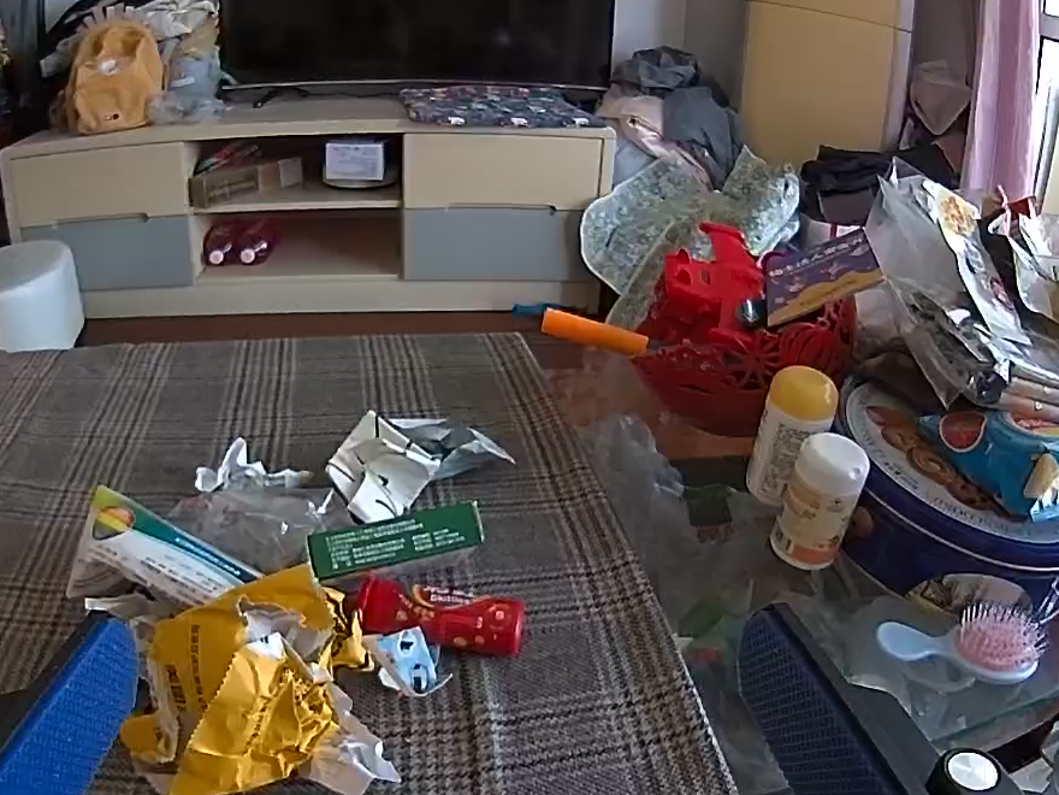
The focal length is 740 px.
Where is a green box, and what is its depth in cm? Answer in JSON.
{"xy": [396, 539], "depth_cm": 39.0}
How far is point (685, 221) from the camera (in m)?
1.649
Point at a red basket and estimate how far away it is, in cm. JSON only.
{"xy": [737, 331], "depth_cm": 55.0}
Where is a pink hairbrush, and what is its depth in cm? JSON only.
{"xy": [1001, 639], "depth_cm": 35.1}
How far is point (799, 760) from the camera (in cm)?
8.7
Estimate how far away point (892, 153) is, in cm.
152.1
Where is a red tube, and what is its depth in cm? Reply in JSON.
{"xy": [448, 617], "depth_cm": 38.5}
